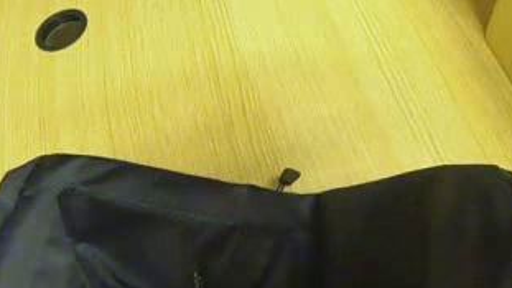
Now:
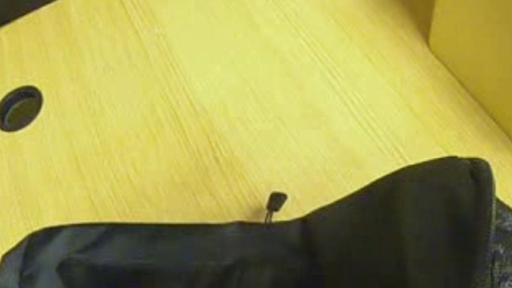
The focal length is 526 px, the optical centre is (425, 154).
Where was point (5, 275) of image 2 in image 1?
[5, 192]
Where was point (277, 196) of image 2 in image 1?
[292, 171]
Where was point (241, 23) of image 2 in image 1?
out of view
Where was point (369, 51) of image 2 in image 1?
[423, 32]
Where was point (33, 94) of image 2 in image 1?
[79, 18]
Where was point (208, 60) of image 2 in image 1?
[258, 14]
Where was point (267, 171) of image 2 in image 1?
[293, 135]
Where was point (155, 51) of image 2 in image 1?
out of view
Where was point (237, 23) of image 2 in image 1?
out of view
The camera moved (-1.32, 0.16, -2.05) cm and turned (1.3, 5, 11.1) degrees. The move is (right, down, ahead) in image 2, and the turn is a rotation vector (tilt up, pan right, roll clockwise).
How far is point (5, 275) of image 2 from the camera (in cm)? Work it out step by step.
In image 1: (5, 192)
Lens distortion: too large to triangulate
Depth ≈ 26.4 cm
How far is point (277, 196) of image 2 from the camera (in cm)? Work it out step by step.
In image 1: (292, 171)
Lens distortion: too large to triangulate
Depth ≈ 41.2 cm
